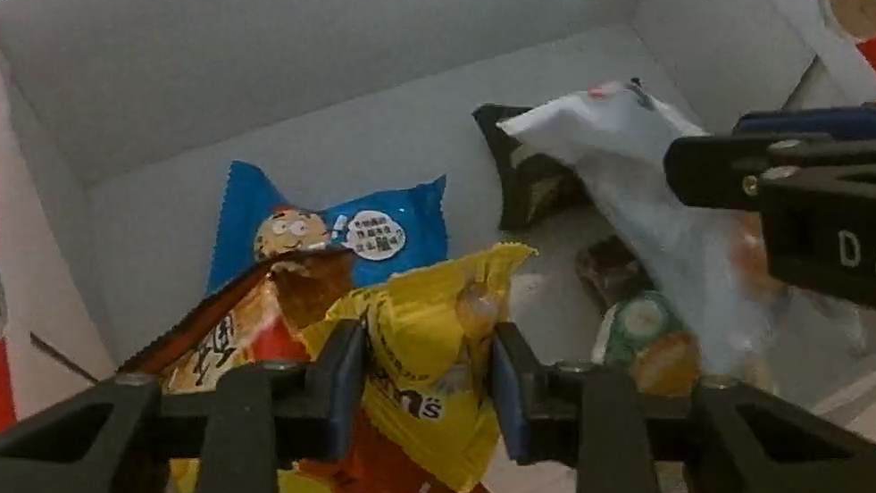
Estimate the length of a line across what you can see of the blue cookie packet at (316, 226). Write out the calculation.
True span ≈ 7.9 cm
Endpoints: (217, 226), (445, 226)
Span in the image = 445 - 217 = 228 px
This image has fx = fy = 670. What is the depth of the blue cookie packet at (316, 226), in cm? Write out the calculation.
Depth = focal length · true span / span in the image = 670 · 7.9 / 228 = 23.2 cm
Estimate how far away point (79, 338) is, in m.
0.186
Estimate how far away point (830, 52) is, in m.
0.200
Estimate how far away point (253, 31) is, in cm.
23.2
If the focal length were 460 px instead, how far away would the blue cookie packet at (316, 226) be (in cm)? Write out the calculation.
Depth = focal length · true span / span in the image = 460 · 7.9 / 228 = 15.9 cm
